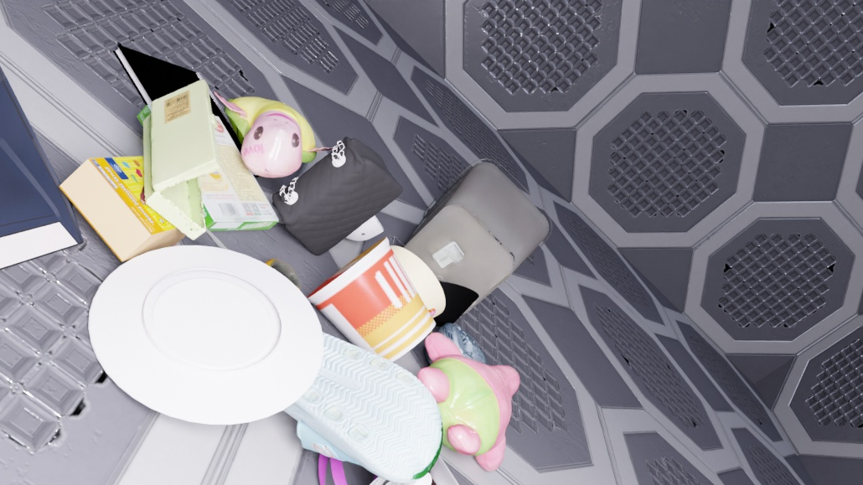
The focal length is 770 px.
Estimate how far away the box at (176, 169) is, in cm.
80.3
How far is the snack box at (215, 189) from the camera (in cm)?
95.0
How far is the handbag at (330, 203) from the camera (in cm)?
101.7
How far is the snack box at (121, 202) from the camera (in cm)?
76.0
